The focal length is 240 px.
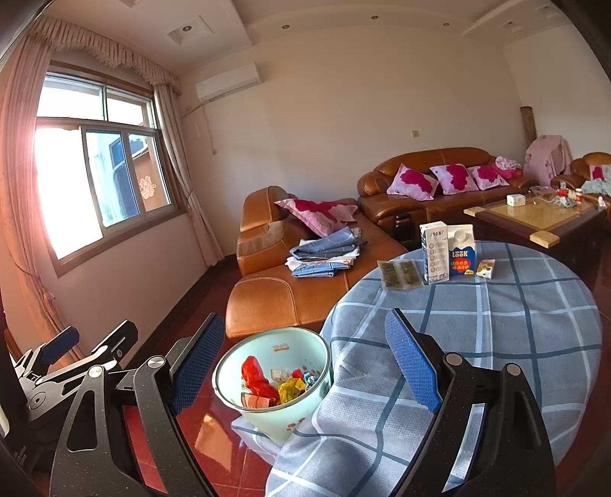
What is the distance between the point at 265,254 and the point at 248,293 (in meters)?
0.32

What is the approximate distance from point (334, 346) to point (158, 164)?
2755mm

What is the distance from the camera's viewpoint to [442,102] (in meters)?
2.31

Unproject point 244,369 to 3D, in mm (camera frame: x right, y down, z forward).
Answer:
(-122, 253, 449)

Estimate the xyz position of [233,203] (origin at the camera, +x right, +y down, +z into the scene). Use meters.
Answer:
(-0.857, -0.597, 2.822)

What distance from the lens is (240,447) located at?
0.69m

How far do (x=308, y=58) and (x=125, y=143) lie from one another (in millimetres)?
2342

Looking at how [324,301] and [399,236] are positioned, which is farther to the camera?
[399,236]

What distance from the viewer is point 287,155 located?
2663 millimetres

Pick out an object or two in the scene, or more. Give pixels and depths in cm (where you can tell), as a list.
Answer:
- glass-topped coffee table [535, 213]
- small box [486, 268]: 40.5 cm
- pale green bin [264, 414]: 29.4 cm
- blue checked tablecloth [496, 325]: 28.4 cm

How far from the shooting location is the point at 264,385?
1.401ft

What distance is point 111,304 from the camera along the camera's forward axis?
1.21 meters

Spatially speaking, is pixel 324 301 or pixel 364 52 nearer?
pixel 324 301

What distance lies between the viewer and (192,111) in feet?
8.05

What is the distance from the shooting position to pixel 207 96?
89.10 inches

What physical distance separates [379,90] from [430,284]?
114.21 inches

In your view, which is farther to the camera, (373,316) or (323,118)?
(323,118)

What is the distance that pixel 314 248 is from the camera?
128.6 centimetres
